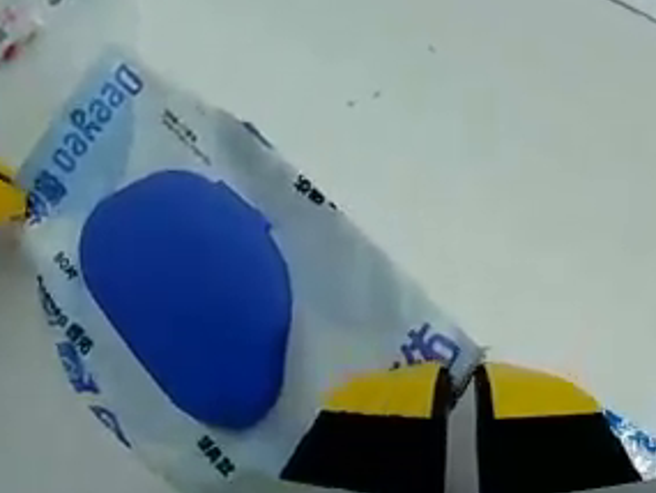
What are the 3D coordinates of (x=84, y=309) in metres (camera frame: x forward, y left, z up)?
(0.193, 0.108, -0.032)

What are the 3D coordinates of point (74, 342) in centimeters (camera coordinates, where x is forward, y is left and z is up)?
(19.0, 11.2, -4.6)

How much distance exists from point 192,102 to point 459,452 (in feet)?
0.557

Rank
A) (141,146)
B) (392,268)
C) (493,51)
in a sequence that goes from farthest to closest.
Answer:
1. (141,146)
2. (493,51)
3. (392,268)

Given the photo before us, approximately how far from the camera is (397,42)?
19.5cm

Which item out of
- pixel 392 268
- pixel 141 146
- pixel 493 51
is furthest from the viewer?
pixel 141 146

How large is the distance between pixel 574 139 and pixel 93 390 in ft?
0.714

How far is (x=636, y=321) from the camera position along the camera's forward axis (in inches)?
5.28

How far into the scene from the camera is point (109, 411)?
177 millimetres

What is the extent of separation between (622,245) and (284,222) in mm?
117

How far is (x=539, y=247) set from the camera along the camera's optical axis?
5.98 inches

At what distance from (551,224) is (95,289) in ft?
0.596

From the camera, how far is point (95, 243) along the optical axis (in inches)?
7.75

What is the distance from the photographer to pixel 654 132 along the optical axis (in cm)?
14.8

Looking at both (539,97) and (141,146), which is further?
(141,146)

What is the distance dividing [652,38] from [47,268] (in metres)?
0.294

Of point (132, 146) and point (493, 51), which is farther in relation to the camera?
point (132, 146)

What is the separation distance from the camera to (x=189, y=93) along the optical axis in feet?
0.660

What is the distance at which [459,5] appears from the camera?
0.193m

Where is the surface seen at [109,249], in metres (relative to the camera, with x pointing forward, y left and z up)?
(0.193, 0.094, -0.006)

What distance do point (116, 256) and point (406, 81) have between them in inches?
5.57

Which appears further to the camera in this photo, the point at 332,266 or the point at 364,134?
the point at 364,134

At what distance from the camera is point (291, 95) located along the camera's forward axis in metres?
0.203
